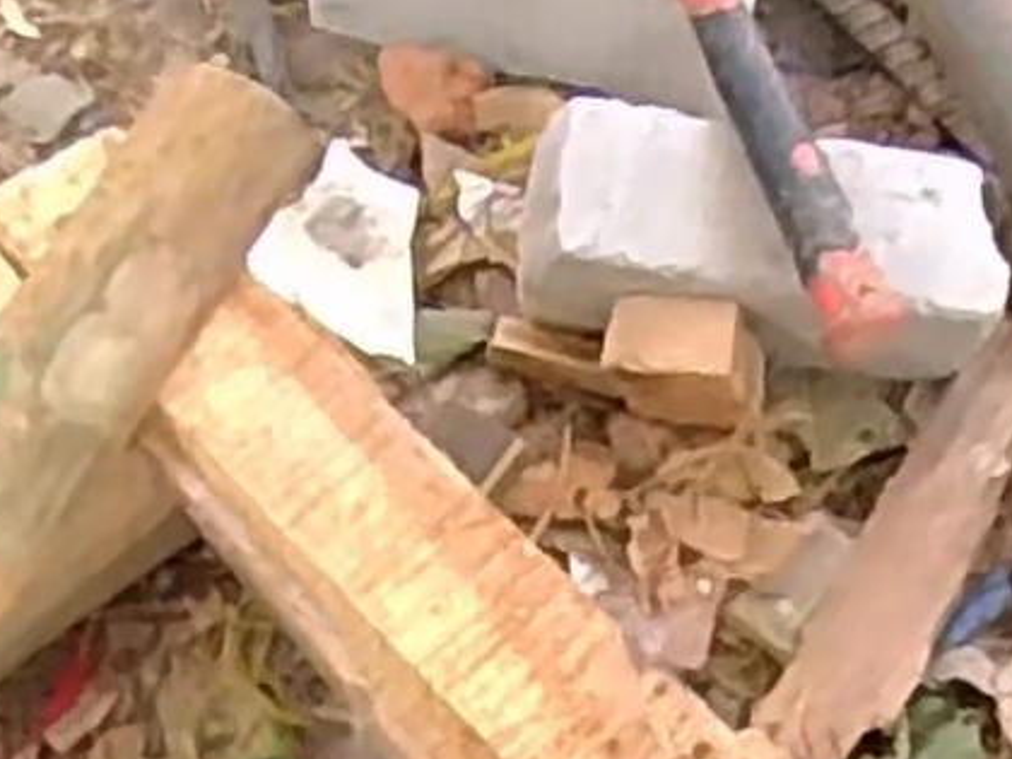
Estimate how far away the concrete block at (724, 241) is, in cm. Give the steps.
Endpoints: (524, 202), (1010, 282)
Physical size ≈ 19.1 cm
Apparent size = √((1010 − 524)² + (282 − 202)²) = 493 px
Focal length ≈ 1770 px
Depth = focal length × physical size / apparent size = 1770 × 19.1 / 493 = 68.6 cm
